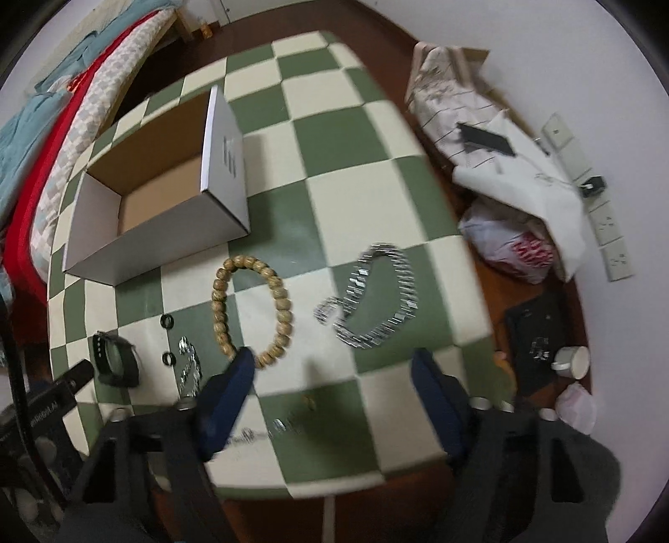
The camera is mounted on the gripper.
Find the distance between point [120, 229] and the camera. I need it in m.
0.216
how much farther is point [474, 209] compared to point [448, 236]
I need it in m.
0.385
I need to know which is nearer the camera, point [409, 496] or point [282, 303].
point [282, 303]
